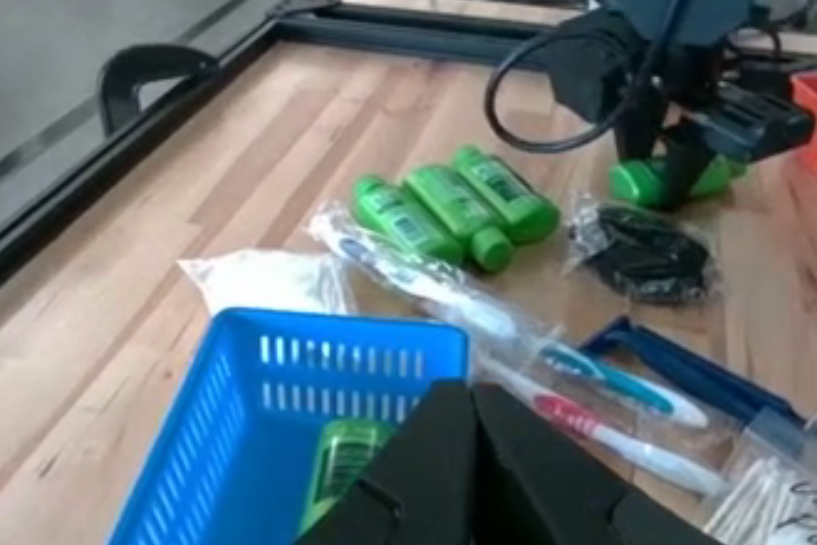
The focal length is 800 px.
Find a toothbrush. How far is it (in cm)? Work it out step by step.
Position in the image: (691, 481)
Opposite edges: (498, 380), (719, 491)
Size in the image = sqrt((719 - 498)^2 + (491 - 380)^2) = 247 px
Real size: about 11.2 cm
Distance from the camera = focal length * real size / size in the image = 800 * 11.2 / 247 = 36.3 cm
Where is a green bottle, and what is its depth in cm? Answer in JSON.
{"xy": [531, 216], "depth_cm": 50.0}
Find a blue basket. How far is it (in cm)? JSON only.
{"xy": [295, 370], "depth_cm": 37.1}
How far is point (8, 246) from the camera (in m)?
0.484
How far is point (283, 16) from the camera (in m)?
0.823
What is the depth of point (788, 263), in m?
0.502
